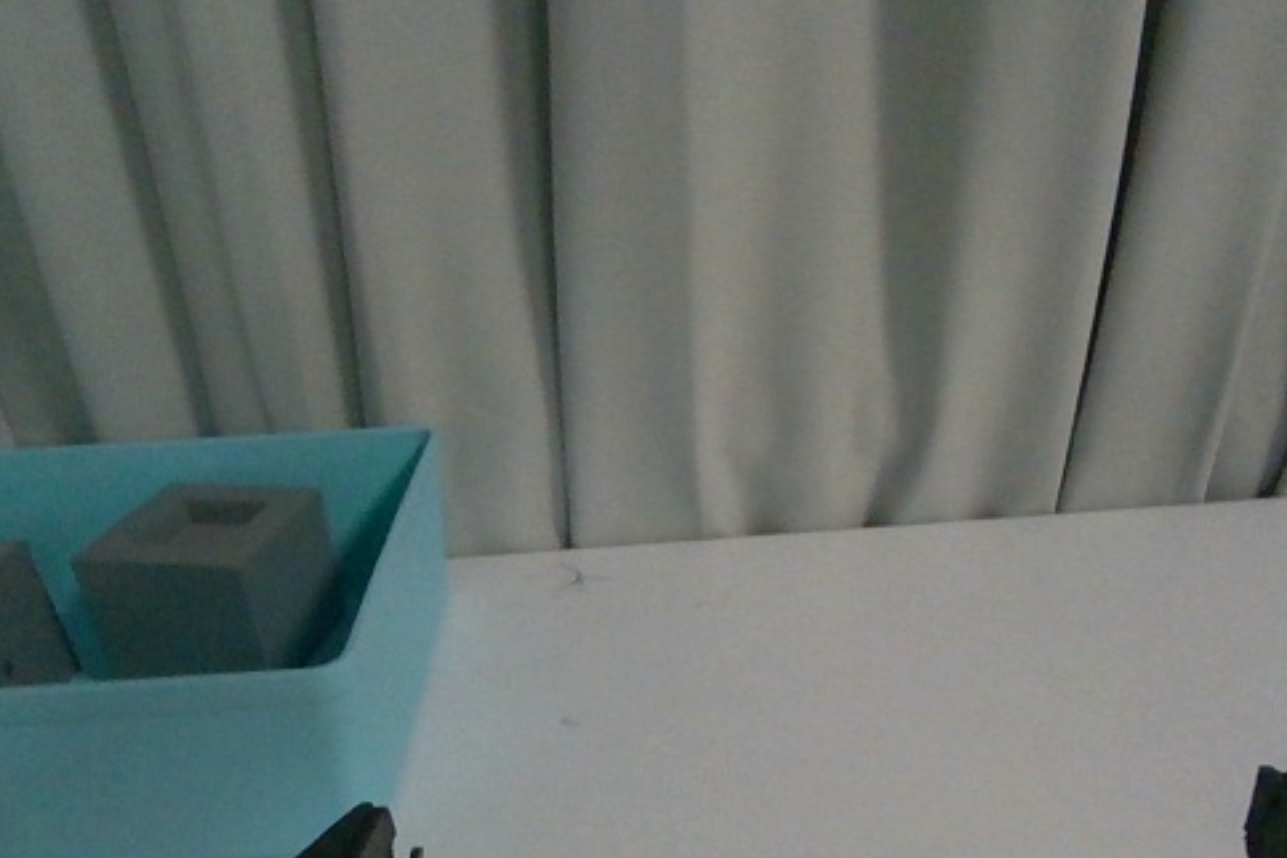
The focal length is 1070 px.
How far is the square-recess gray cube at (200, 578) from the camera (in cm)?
53.3
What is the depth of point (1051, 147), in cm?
56.6
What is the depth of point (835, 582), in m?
0.657
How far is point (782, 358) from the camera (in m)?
0.648
